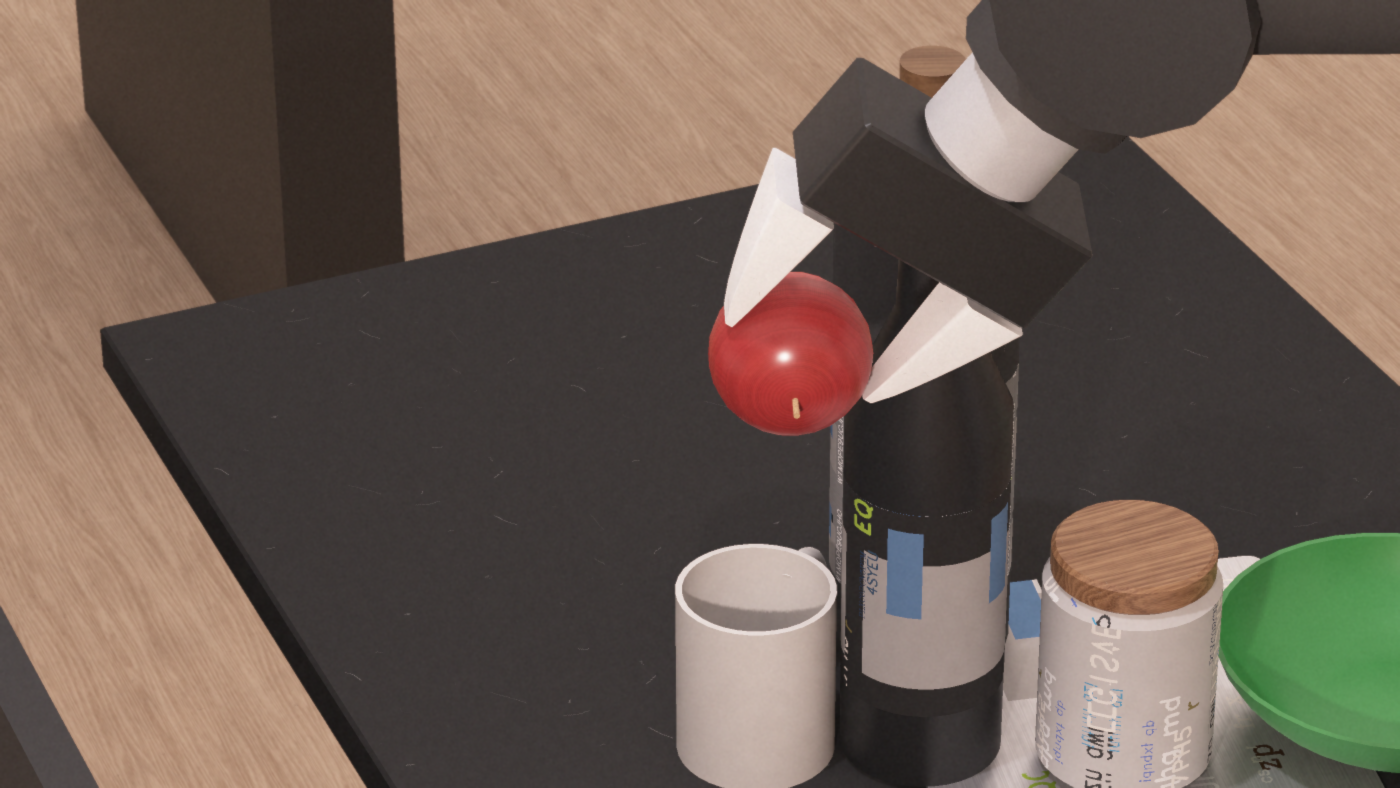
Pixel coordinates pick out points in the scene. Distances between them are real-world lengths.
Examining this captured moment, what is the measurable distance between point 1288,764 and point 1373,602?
0.397 ft

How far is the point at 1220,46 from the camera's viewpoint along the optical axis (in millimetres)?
1684

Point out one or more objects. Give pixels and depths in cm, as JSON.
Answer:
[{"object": "jar", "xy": [1128, 647], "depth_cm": 203.1}]

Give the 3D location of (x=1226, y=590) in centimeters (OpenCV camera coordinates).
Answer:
(25.1, 9.4, 215.2)

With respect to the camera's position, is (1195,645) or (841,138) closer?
(841,138)

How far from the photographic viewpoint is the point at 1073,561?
203.8cm

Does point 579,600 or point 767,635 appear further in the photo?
point 579,600

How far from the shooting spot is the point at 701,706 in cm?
208.1

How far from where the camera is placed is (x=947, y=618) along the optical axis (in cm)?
204.4

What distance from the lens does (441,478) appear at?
7.618 ft

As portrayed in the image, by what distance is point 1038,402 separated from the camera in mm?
2382

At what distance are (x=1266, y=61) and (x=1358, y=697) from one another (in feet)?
8.12

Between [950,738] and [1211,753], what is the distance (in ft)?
0.41

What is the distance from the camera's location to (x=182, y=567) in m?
3.79

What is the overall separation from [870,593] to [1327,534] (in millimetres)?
330

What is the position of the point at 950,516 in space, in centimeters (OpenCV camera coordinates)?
(11.2, 5.5, 201.5)

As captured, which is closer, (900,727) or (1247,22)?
(1247,22)

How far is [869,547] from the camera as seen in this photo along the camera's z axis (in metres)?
2.04
